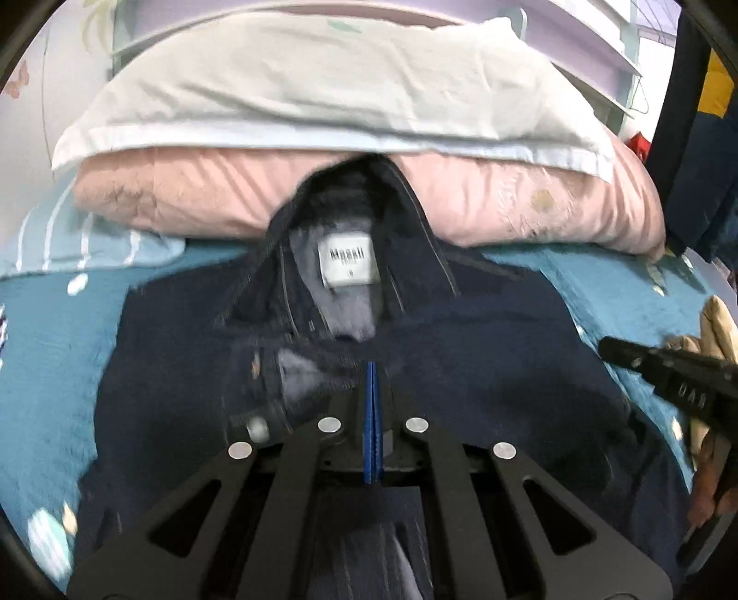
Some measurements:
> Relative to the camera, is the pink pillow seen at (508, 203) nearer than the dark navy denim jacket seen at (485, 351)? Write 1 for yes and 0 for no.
0
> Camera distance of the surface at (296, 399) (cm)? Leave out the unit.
17.1
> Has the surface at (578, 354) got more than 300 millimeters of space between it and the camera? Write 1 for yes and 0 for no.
0
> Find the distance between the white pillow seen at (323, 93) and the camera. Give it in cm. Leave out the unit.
22.0
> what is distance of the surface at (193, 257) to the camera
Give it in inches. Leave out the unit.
11.0
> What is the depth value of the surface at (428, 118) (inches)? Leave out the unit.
9.7
